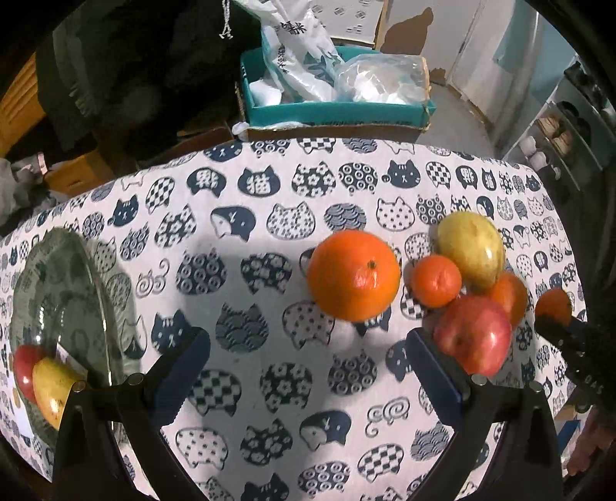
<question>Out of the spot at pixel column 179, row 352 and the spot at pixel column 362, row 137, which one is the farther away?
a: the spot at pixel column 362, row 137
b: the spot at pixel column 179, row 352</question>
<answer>a</answer>
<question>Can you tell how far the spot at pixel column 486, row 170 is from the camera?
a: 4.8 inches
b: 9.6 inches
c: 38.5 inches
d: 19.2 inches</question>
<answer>b</answer>
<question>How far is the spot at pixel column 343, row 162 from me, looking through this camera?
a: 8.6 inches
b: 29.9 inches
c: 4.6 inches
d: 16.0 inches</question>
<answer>a</answer>
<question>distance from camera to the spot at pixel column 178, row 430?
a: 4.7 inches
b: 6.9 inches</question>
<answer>a</answer>
